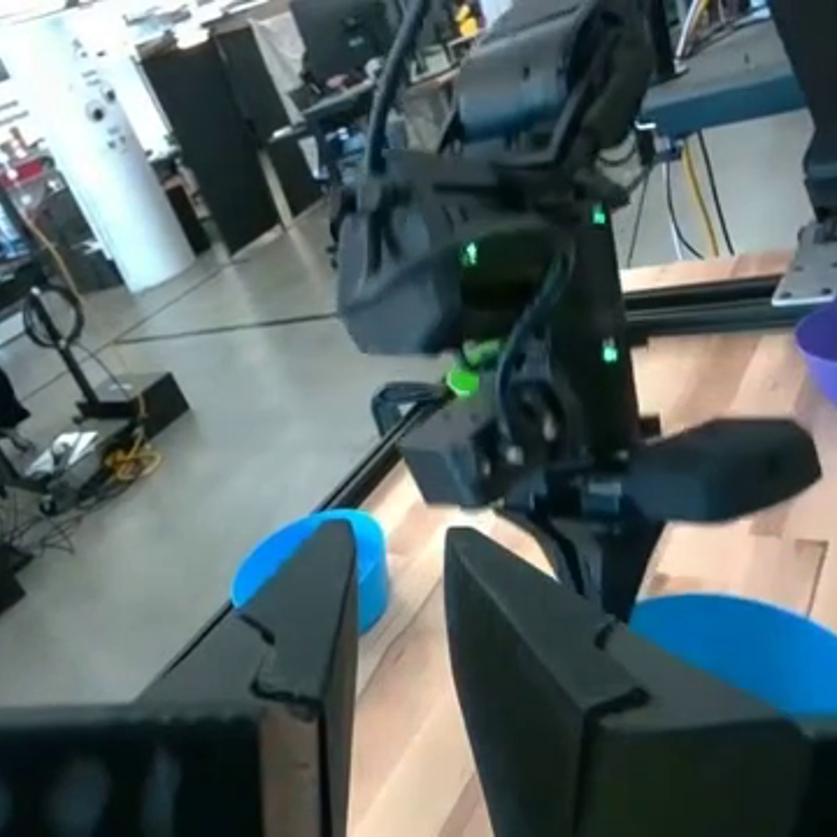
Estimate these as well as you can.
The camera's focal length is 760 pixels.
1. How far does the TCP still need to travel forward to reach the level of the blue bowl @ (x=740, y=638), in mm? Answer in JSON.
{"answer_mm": 193}
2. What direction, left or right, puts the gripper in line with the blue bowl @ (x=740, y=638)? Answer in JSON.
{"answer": "right"}
